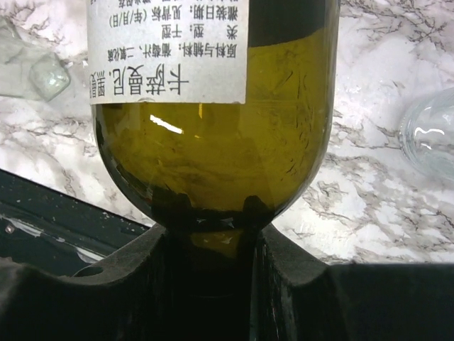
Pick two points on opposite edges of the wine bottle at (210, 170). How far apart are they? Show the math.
True span ≈ 6.9 cm
Edges: (108, 170), (317, 170)
Apparent span = 317 − 108 = 209 px
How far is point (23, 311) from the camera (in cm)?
3.2
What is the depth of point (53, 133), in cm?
41.3
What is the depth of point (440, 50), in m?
0.324
